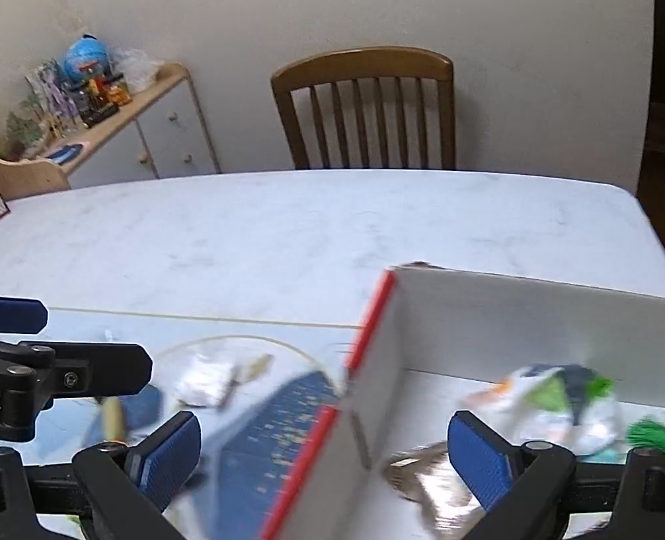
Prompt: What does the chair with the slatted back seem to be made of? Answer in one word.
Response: Wood

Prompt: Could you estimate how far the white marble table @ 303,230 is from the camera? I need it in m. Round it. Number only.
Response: 0.6

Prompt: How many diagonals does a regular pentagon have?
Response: A regular pentagon has five diagonals.

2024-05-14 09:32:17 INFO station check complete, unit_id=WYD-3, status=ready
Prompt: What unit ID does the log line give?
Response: WYD-3

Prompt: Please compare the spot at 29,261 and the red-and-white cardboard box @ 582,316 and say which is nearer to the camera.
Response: red-and-white cardboard box @ 582,316

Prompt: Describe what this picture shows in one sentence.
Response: Black and blue gripper fingers are seen near a white marbled table holding an open red-edged box with crumpled wrappers inside, with a chair and a cluttered cabinet behind.

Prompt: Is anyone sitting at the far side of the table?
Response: No, nobody is there.

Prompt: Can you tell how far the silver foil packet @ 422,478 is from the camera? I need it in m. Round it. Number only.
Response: 0.3

